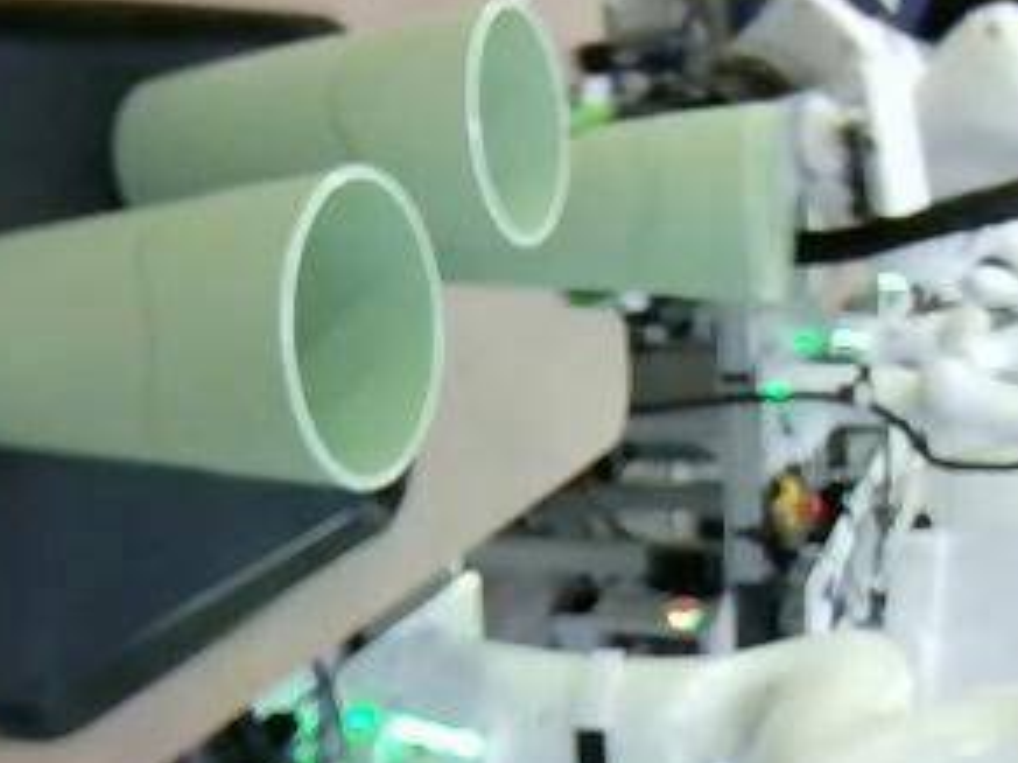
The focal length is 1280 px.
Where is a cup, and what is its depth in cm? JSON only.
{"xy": [243, 334], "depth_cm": 30.7}
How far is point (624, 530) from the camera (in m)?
2.98
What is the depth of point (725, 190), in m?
0.51
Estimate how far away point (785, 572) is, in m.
2.41
